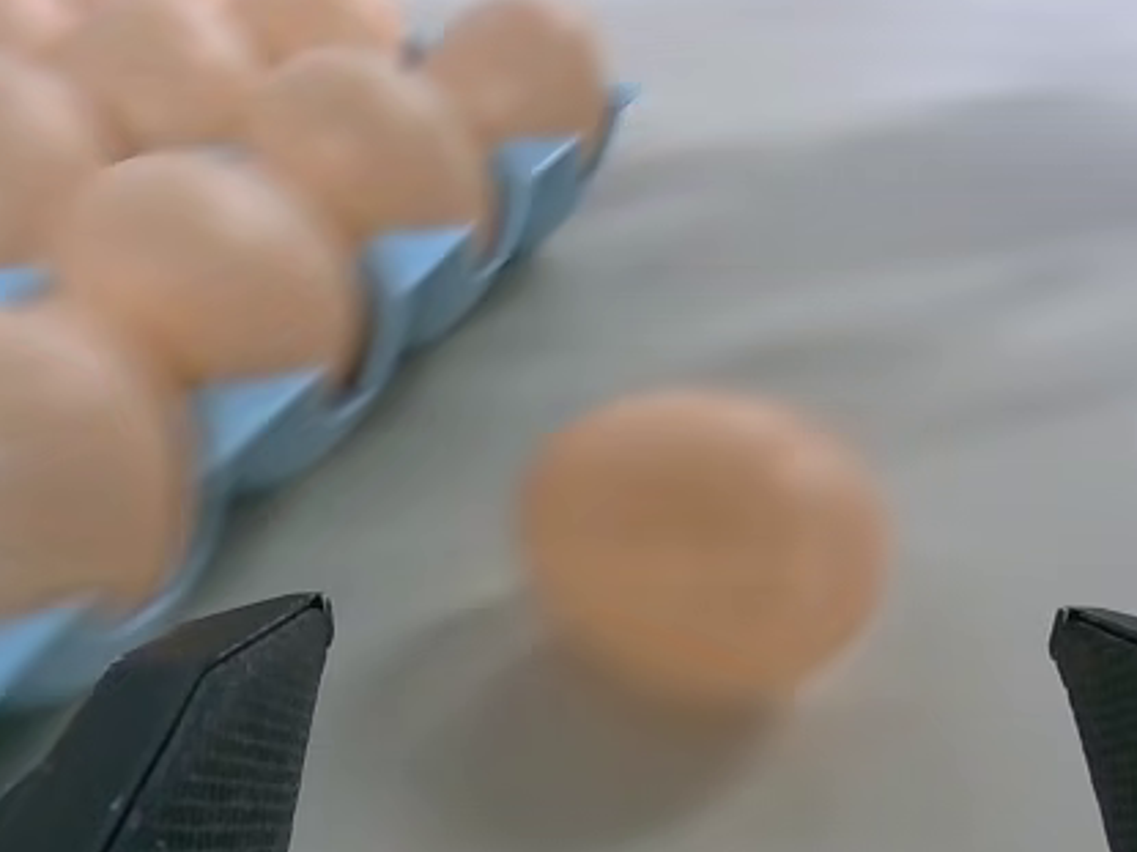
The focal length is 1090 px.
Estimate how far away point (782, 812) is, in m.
0.142
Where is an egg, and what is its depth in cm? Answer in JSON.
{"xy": [700, 543], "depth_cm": 13.4}
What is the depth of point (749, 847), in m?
0.138
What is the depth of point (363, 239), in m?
0.190
